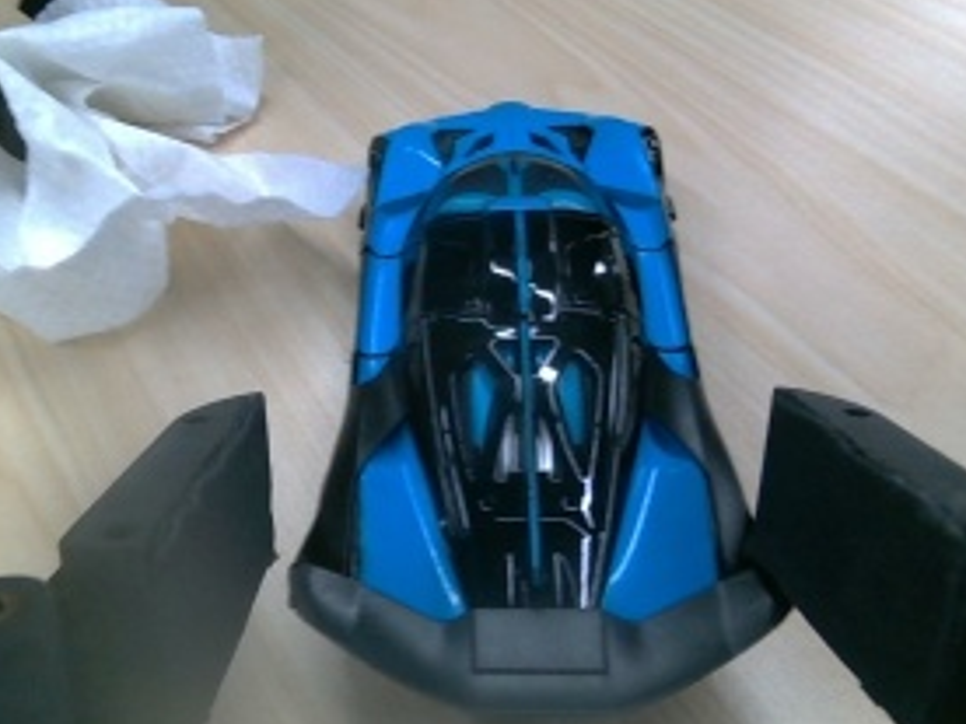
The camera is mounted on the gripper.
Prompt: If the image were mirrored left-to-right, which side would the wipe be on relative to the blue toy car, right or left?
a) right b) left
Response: a

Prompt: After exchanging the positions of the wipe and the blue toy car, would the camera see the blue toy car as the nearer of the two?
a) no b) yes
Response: a

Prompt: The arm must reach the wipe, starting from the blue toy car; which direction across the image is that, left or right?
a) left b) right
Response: a

